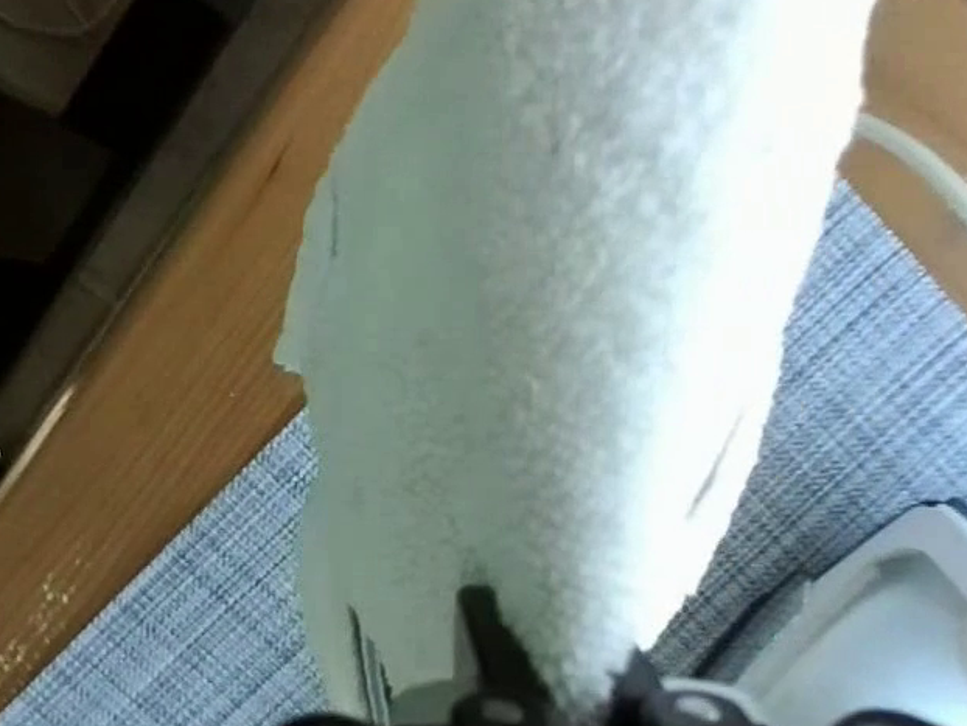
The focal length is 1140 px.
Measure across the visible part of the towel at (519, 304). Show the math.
Real size ≈ 7.9 cm
Endpoints: (303, 241), (776, 379)
Size in the image = √((776 − 303)² + (379 − 241)²) = 493 px
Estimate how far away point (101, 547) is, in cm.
44.0
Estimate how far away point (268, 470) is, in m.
0.429
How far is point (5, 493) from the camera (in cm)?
43.8
